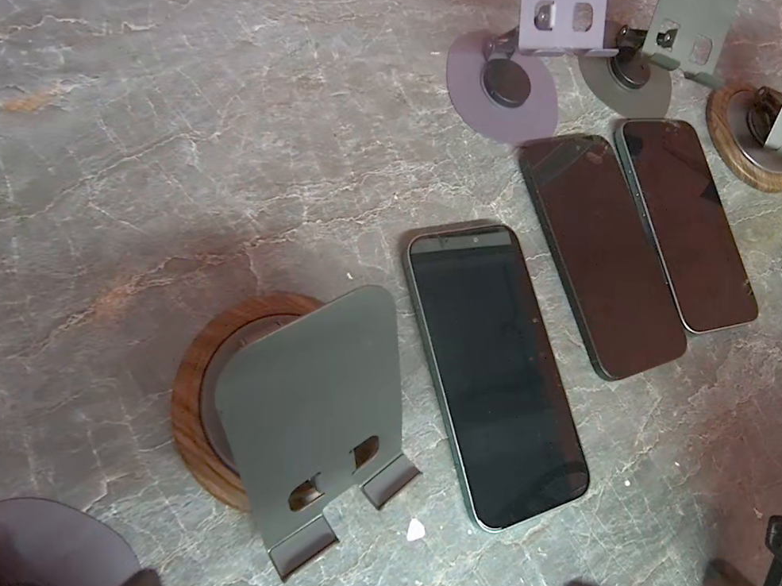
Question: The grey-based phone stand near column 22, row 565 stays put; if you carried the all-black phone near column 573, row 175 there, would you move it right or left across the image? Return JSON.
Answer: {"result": "left"}

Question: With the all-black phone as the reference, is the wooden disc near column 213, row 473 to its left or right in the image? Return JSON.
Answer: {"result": "left"}

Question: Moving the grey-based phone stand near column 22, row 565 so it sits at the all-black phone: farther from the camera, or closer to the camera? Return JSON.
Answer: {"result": "farther"}

